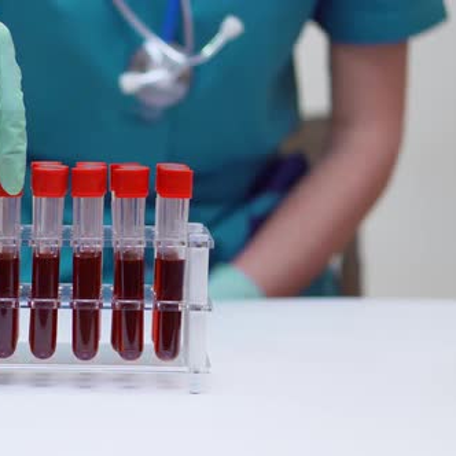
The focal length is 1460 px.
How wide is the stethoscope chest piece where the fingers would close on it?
I'd say 4.7 cm.
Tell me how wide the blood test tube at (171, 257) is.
It measures about 1.6 cm.
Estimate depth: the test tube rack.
Maybe 76.8 cm.
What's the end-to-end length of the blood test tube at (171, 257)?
Approximately 10.1 cm.
